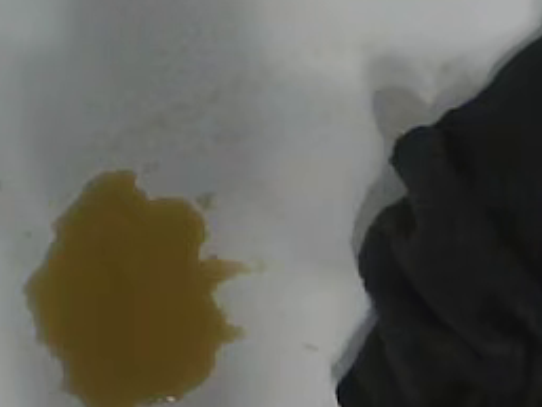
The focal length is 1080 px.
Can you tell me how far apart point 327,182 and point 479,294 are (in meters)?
0.054

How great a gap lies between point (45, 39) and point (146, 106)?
0.039 meters

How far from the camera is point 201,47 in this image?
28.8 cm

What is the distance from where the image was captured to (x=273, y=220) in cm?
28.3

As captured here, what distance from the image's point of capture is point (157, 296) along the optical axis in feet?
0.975

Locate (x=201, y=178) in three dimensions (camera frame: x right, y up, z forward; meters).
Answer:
(-0.019, 0.007, 0.290)

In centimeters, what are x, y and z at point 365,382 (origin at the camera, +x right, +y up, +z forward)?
(2.3, -4.4, 27.2)

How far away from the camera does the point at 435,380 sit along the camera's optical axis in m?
0.259

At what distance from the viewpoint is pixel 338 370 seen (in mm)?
279

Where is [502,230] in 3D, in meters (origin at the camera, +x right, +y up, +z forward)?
(0.051, -0.006, 0.241)

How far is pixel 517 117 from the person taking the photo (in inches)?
9.52

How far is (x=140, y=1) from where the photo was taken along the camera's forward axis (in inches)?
11.60

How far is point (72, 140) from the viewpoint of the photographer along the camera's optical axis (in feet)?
1.000

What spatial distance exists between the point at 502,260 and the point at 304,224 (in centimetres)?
6.0

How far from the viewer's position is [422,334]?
254 mm
